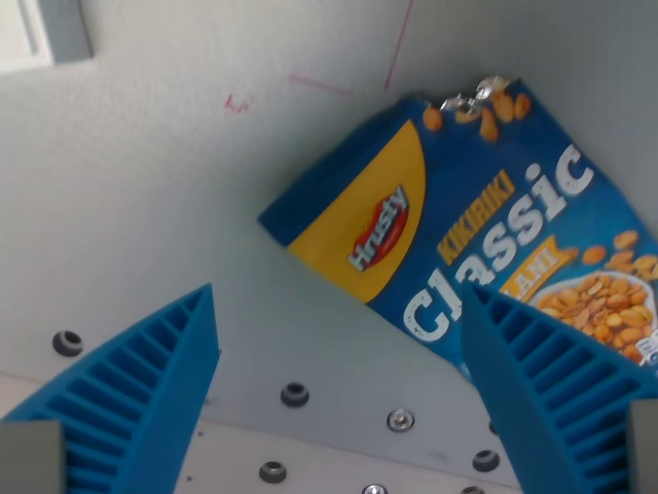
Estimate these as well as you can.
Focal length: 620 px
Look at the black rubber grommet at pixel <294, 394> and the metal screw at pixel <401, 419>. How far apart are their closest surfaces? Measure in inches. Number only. 2
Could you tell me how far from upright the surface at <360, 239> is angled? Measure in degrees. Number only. 87
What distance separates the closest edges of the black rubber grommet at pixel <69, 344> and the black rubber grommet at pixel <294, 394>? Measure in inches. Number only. 5
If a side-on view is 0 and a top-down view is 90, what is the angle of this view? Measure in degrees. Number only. 68
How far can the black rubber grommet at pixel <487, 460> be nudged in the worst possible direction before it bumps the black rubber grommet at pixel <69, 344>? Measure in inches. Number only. 10
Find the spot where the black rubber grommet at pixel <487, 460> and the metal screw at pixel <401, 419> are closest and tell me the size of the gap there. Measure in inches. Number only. 2
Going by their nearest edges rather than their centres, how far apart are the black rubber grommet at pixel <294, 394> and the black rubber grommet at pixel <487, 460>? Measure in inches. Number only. 5
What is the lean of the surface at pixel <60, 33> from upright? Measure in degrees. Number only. 1
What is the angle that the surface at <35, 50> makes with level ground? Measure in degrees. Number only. 20
